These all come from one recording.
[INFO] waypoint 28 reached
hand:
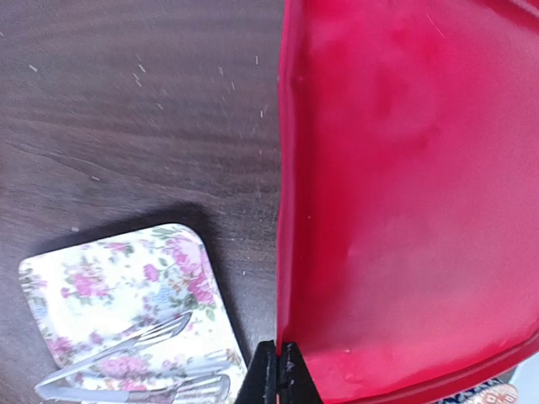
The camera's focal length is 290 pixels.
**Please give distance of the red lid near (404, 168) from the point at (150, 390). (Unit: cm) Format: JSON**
{"value_cm": 30.4}

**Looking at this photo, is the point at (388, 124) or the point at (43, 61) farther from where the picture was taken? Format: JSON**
{"value": "point at (43, 61)"}

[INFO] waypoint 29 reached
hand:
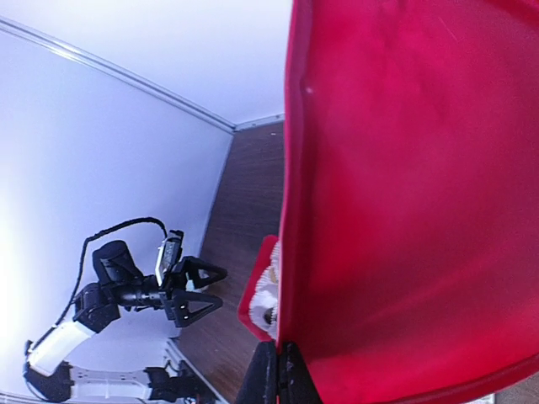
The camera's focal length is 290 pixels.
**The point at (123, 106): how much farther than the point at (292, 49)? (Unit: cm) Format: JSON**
{"value_cm": 56.0}

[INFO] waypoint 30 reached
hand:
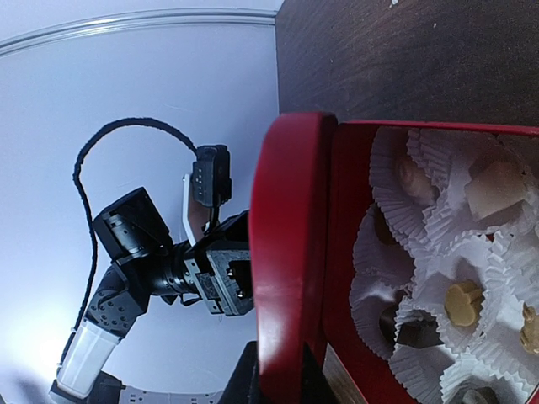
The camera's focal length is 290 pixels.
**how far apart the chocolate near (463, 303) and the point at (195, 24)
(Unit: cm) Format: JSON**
{"value_cm": 65.5}

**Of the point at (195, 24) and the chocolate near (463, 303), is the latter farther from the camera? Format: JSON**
{"value": false}

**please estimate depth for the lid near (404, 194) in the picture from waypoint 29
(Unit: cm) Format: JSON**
{"value_cm": 14.5}

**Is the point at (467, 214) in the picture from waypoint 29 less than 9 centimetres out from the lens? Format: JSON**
{"value": false}

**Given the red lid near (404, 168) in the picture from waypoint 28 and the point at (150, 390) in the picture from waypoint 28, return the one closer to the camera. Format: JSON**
{"value": "red lid near (404, 168) in the picture from waypoint 28"}

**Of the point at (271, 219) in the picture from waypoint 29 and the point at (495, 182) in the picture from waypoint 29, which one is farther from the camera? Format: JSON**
{"value": "point at (271, 219) in the picture from waypoint 29"}

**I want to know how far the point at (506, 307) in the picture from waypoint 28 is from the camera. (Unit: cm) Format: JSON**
{"value_cm": 18.3}

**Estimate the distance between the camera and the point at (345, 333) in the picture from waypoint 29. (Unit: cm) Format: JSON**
{"value_cm": 12.9}

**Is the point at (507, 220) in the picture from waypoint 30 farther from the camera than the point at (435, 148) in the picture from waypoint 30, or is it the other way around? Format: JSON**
{"value": "point at (435, 148) in the picture from waypoint 30"}

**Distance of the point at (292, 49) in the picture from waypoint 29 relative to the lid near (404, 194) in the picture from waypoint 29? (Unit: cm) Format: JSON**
{"value_cm": 9.8}

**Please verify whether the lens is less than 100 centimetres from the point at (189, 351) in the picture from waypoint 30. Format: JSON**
{"value": true}

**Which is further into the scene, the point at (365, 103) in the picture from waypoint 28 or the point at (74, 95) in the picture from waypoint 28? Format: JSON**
{"value": "point at (74, 95) in the picture from waypoint 28"}

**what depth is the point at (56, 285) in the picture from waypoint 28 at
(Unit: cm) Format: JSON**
{"value_cm": 21.8}

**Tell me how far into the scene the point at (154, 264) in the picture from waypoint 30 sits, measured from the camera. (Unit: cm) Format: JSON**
{"value_cm": 28.6}

